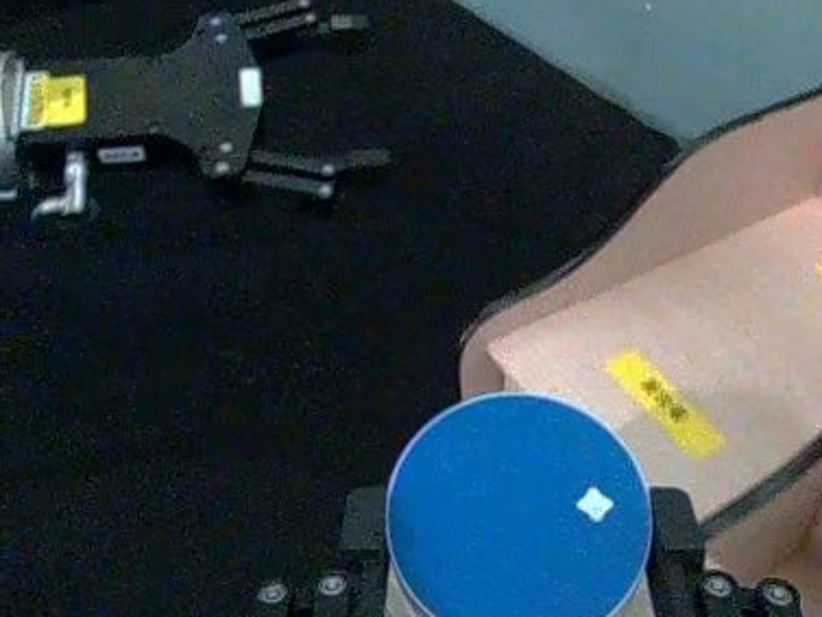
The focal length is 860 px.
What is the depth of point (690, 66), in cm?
54.0
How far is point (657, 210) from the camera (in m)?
0.327
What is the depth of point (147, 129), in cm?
35.0
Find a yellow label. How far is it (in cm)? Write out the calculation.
Pixel: (631, 369)
Opposite edges: (617, 355), (714, 452)
Size in pixels = √((714 − 617)² + (452 − 355)²) = 137 px
True size ≈ 4.9 cm
Depth = focal length × true size / size in pixels = 860 × 4.9 / 137 = 30.8 cm
